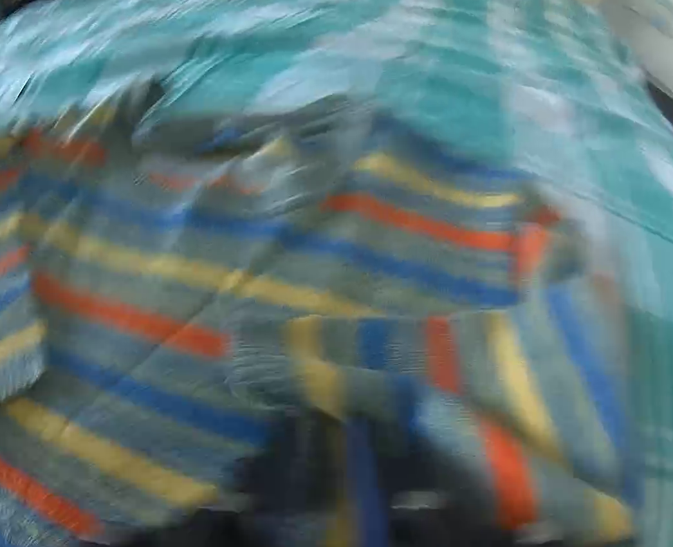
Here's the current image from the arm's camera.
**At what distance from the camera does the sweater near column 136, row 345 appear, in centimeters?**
13.2 cm

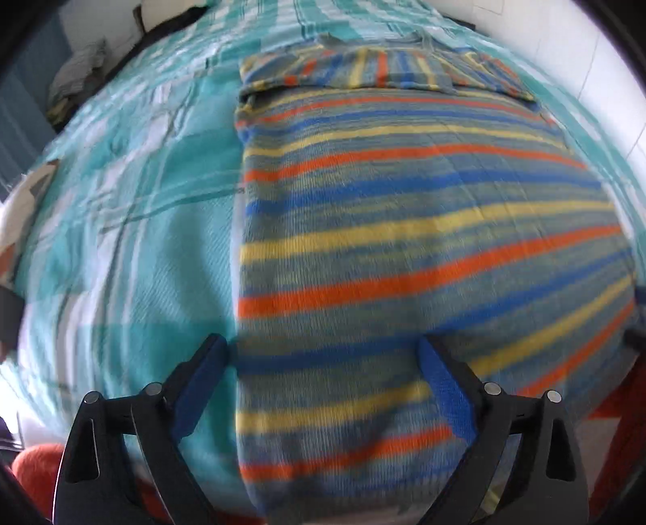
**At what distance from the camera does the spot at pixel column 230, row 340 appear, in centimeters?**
10.5 cm

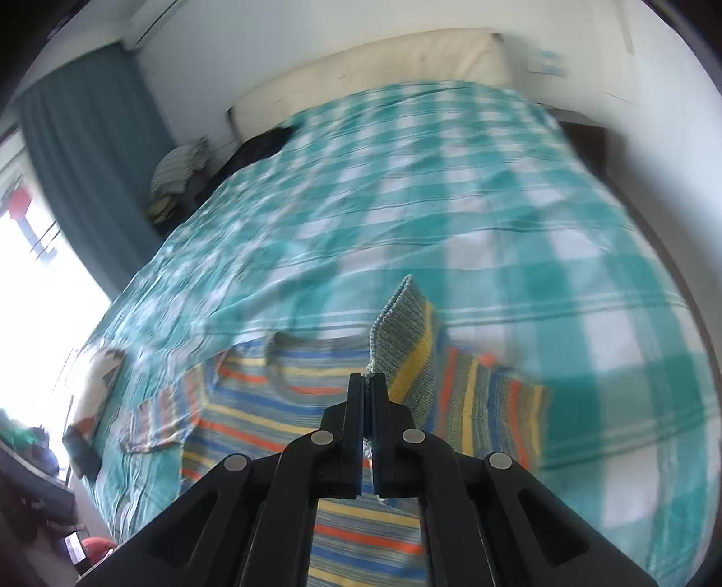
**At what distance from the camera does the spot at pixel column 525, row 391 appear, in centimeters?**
24.3 cm

